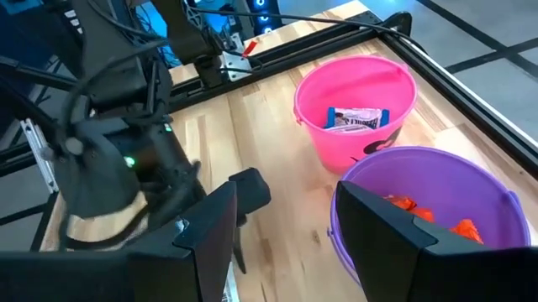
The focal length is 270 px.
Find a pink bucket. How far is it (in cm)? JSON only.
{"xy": [361, 80], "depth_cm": 40.0}
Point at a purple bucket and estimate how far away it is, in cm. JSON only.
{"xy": [421, 173], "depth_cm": 28.3}
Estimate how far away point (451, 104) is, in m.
0.43
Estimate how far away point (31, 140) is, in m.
0.54
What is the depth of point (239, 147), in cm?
49.0
